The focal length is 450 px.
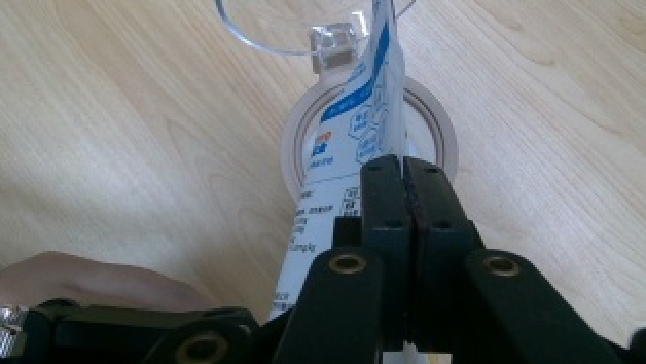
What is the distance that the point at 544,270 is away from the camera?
0.908 ft

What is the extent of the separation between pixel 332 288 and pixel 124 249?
257mm

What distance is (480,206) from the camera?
28.4cm

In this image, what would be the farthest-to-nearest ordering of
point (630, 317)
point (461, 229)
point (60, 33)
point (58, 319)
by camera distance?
point (60, 33) > point (630, 317) > point (58, 319) > point (461, 229)

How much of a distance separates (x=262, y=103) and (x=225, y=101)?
2.4 centimetres

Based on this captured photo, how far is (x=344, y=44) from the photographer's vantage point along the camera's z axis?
192 millimetres

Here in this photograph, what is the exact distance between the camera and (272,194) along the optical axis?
0.954 ft

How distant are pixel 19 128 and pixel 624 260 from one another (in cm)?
40.2

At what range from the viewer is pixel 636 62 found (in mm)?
290

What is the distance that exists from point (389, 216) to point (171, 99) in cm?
25.1

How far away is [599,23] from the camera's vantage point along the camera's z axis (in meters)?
0.294

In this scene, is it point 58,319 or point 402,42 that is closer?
point 58,319

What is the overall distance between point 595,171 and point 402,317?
0.856ft

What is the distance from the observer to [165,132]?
29.9 cm

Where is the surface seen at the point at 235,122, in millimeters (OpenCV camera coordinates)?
(-56, -39, 298)

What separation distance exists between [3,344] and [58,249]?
0.644 ft

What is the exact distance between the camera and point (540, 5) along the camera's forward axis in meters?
0.298

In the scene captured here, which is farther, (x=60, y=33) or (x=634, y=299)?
(x=60, y=33)

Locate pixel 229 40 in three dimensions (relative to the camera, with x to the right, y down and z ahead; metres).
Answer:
(-0.062, -0.095, 0.305)

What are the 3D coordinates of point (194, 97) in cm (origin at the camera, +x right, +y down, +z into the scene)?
(-8.3, -5.6, 30.1)

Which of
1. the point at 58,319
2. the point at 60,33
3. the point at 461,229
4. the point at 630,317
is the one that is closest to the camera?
the point at 461,229

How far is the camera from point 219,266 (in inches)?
11.31
